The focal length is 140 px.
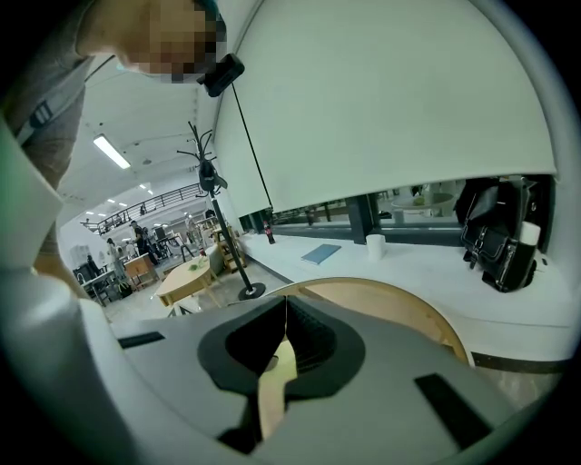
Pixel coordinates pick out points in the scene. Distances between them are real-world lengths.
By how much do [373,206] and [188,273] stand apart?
1531mm

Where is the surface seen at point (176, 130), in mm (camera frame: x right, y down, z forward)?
(-2267, -2055, 1968)

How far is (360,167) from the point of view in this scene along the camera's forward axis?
0.531 m

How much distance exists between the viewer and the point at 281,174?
1.023 metres

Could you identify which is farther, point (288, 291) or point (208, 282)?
point (208, 282)

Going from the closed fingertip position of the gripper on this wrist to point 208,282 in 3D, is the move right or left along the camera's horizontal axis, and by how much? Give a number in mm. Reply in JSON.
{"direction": "left", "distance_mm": 635}

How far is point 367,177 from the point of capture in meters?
0.525

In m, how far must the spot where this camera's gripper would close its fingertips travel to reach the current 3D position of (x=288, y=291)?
0.420

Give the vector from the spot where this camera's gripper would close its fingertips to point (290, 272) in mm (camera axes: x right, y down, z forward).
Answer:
(35, 279, 968)

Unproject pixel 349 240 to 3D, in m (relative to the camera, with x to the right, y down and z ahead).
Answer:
(0.403, 0.063, 0.853)

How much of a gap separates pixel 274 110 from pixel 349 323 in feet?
3.848

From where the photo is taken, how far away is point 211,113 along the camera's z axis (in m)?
1.756

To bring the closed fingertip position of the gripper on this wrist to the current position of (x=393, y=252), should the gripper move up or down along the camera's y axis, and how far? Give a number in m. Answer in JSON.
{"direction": "down", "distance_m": 0.048}

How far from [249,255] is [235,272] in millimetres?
405

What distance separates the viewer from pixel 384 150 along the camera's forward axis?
42.2 cm

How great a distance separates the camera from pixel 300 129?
70.0 cm

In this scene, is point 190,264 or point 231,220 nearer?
point 190,264

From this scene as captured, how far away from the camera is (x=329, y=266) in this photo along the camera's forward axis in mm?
661

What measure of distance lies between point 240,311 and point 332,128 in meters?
0.759

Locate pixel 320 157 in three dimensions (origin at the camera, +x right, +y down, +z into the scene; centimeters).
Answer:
(17.6, -39.7, 68.4)

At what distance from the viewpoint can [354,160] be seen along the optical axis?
54.0 cm

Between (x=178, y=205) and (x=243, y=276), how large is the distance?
13.591 ft

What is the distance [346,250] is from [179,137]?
379.1 cm

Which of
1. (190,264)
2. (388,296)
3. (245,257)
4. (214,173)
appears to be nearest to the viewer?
(388,296)

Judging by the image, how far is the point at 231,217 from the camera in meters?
2.982

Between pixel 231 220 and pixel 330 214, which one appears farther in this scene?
pixel 231 220

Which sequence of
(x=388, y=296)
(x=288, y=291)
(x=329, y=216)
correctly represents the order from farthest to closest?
(x=329, y=216)
(x=288, y=291)
(x=388, y=296)
